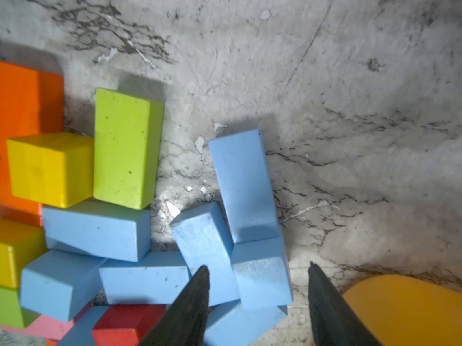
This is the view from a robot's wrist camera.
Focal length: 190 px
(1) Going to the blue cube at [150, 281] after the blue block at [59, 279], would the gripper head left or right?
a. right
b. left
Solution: a.
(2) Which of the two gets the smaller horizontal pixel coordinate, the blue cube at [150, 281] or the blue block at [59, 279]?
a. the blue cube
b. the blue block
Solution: b.
